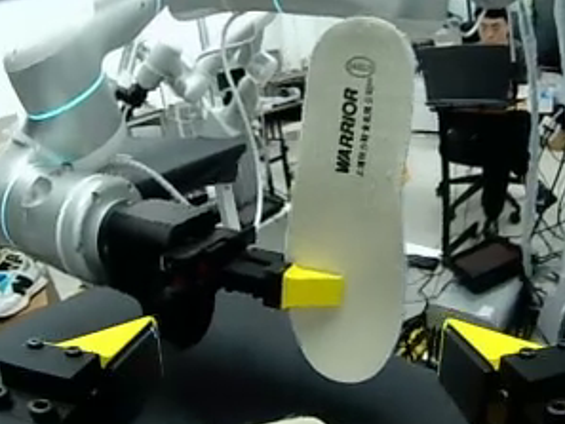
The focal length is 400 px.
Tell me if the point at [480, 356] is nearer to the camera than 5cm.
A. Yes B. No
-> B. No
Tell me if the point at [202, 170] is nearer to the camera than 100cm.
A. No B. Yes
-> A. No
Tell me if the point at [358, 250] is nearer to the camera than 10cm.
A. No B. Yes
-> A. No
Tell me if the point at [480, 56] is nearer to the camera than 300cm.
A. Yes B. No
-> A. Yes
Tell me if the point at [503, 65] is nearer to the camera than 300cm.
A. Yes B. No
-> A. Yes
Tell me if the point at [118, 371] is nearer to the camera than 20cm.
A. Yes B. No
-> A. Yes
